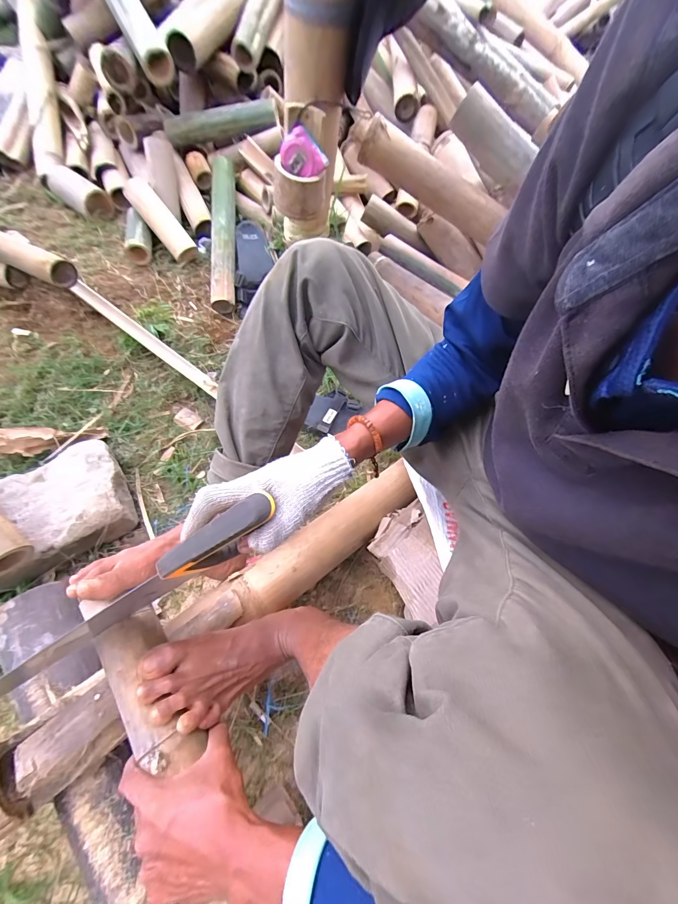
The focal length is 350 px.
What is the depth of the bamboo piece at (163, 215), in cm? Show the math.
Endpoints: (128, 179), (192, 259)
True span ≈ 26.5 cm
Span in pixels = √((192 - 128)² + (259 - 179)²) = 102 px
Depth = focal length · true span / span in pixels = 350 · 26.5 / 102 = 90.9 cm
